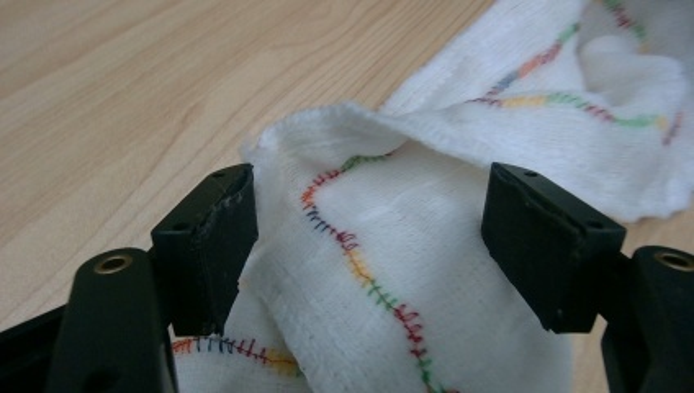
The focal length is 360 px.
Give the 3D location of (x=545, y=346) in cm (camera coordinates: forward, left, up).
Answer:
(10.0, -5.7, -4.3)

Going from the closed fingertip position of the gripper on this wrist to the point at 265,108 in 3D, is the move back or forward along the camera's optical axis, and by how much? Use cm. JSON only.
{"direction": "forward", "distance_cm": 4.2}

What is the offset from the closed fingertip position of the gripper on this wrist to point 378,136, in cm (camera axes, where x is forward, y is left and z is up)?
(0.8, -0.6, 1.5)

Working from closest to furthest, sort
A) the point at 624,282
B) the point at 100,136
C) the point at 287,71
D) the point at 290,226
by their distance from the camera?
the point at 624,282, the point at 290,226, the point at 100,136, the point at 287,71

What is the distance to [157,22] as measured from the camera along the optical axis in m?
0.16

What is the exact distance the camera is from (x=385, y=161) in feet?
0.41

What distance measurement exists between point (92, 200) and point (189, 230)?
8.4 cm

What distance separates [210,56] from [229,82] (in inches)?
0.69

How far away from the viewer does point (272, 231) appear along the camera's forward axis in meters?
0.12

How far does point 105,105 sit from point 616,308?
0.18 meters

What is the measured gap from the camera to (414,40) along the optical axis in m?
0.17

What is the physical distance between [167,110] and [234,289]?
9.5cm

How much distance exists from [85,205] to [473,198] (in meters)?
0.14

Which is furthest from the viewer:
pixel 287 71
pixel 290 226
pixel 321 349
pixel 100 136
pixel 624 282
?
pixel 287 71

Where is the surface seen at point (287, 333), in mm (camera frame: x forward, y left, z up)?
(98, 17, -38)

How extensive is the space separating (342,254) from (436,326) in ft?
0.11

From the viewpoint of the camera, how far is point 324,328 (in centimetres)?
9.7

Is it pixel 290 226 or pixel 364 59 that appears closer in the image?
pixel 290 226

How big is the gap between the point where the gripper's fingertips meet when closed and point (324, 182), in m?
0.02

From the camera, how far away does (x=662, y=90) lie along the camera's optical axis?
147mm

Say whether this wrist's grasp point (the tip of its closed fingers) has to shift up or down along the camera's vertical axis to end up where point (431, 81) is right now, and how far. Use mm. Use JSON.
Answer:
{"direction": "up", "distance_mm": 41}

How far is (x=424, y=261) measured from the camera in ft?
0.35

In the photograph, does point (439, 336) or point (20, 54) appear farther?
point (20, 54)

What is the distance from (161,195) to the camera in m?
0.13

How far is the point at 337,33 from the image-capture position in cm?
17.2

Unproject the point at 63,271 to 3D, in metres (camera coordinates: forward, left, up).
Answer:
(0.116, 0.093, -0.024)
